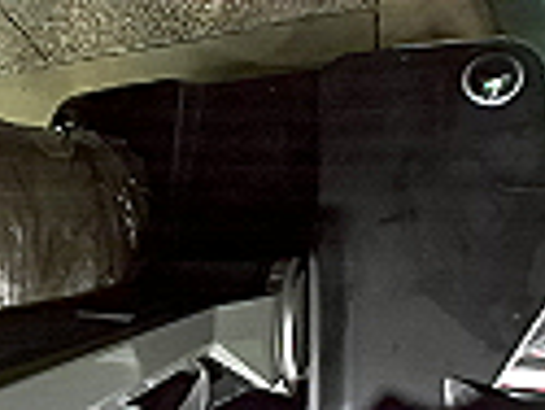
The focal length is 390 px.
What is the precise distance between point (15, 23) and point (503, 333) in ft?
3.859

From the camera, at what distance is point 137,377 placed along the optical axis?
188 mm

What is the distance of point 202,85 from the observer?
52.9cm

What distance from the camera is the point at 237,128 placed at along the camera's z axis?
1.607 feet

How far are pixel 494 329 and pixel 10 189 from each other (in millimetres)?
435

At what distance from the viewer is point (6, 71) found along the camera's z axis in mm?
955

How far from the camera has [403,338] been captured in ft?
1.256

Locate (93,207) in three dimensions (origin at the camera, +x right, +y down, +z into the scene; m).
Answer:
(-0.170, 0.002, 0.377)

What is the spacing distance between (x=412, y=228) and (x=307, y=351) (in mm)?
159

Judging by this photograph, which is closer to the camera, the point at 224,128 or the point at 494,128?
the point at 494,128

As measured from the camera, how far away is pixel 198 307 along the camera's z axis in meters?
0.246

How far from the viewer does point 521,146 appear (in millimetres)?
380

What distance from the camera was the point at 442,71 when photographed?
16.30 inches

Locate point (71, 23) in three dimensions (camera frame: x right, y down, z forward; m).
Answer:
(-0.461, -0.418, 0.911)

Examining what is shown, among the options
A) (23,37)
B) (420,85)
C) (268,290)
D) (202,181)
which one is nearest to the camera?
(268,290)

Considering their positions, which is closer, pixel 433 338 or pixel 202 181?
pixel 433 338

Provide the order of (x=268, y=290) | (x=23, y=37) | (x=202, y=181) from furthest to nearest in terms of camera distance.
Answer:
(x=23, y=37)
(x=202, y=181)
(x=268, y=290)

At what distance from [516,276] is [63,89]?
3.087 feet

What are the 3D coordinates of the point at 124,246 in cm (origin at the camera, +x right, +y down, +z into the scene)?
(-15.4, 4.3, 41.3)

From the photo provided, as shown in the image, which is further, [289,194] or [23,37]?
[23,37]

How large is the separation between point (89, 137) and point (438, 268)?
39.6cm

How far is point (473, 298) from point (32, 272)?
1.265 feet

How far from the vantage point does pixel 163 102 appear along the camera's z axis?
0.528m
